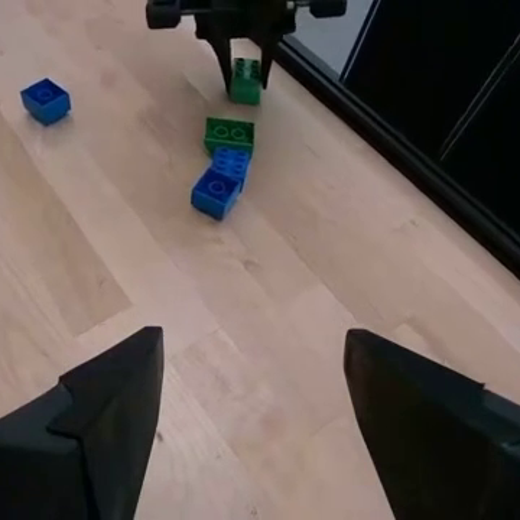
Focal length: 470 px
Prompt: Does the blue block at [45, 98] measure narrower than 7.7 centimetres?
Response: Yes

Prompt: Given the blue block at [45, 98], is the green studded plastic brick at [228, 132] left or right of it in the image?
Response: right

